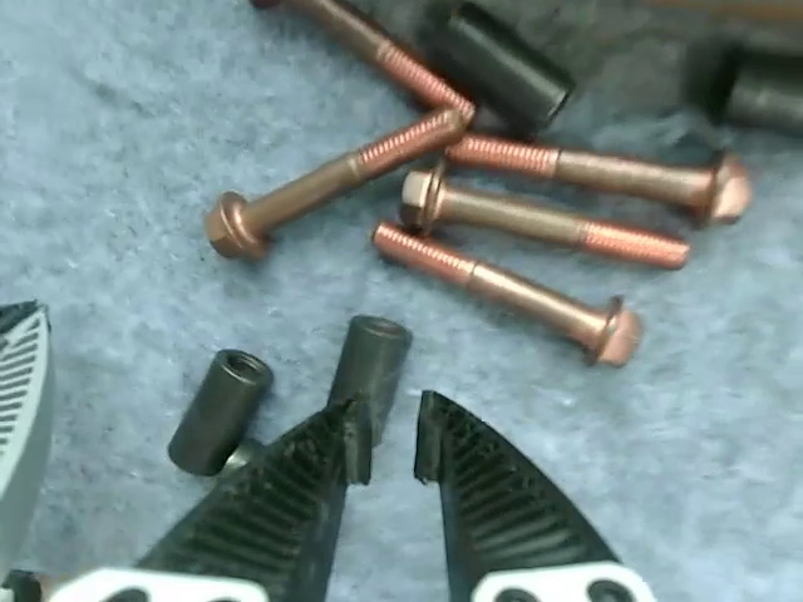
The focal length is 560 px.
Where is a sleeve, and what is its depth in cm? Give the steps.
Location: (370, 361)
Opposite edges: (337, 370), (397, 388)
Size in pixels = sqrt((397 - 337)**2 + (388 - 370)**2) = 63 px
Real size ~ 1.8 cm
Depth = focal length * real size / size in pixels = 560 * 1.8 / 63 = 16.0 cm
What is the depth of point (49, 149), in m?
0.175
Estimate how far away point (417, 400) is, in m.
0.166
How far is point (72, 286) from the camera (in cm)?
17.9
